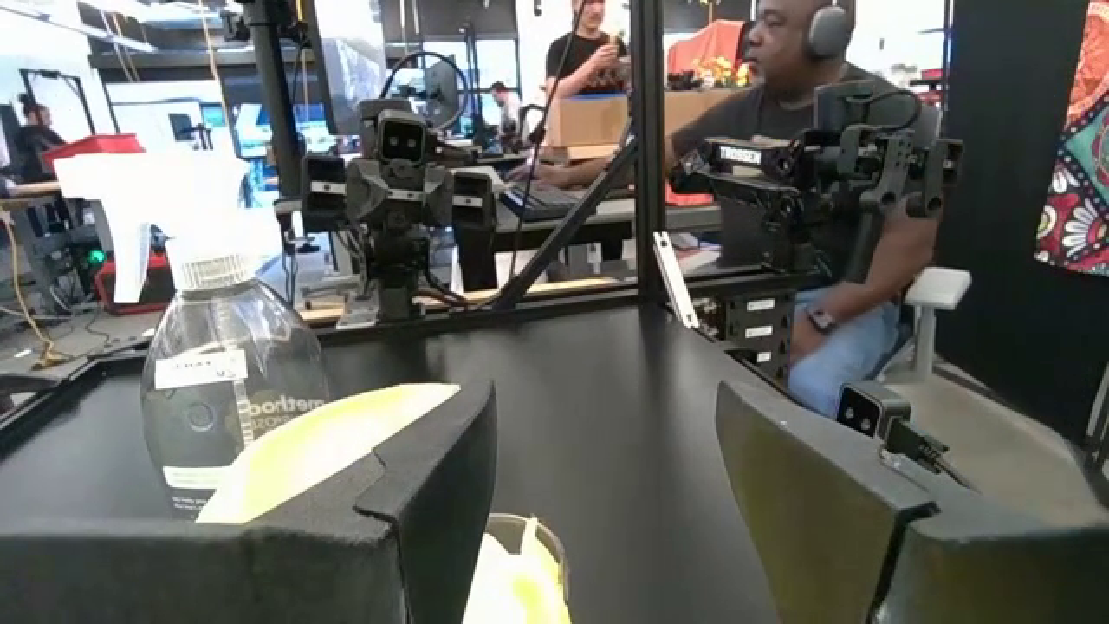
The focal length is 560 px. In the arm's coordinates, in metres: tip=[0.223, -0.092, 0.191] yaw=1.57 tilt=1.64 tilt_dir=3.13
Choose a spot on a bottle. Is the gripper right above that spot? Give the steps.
Bottle: pixel (233, 371)
Going straight down, the gripper lands: below the image
Error right in the image ~ -0.155 m
Error up in the image ~ 0.129 m
Image right, in the arm's axes = (cos(yaw), sin(yaw)) = (cos(1.57), sin(1.57)) = (0.001, 1.000)
Image up, in the arm's axes = (-sin(yaw), cos(yaw)) = (-1.000, 0.001)
Move = error right * image right + error up * image up = -0.155 * (0.001, 1.000) + 0.129 * (-1.000, 0.001) = (-0.129, -0.155) m
Goal = tip + move = (0.223, -0.092) + (-0.129, -0.155) = (0.094, -0.247) m
Length of the move = sqrt((-0.129)**2 + (-0.155)**2) = 0.202 m
Lined up (within 0.02 m)? 0.202 >= 0.02, so no
